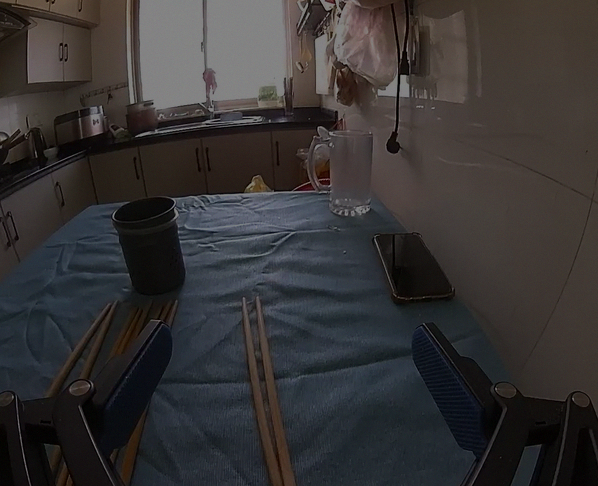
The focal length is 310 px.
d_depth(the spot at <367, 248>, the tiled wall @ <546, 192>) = 15.8 centimetres
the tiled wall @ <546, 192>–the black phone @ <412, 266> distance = 21.0 centimetres
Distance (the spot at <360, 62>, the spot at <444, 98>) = 28.7 centimetres
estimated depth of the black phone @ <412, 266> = 38.0 centimetres
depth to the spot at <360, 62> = 67.9 centimetres
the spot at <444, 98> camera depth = 49.6 centimetres
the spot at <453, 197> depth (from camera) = 52.1 centimetres
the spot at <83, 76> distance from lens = 153.2 centimetres
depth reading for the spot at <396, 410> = 20.6 centimetres
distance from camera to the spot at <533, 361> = 30.6 centimetres
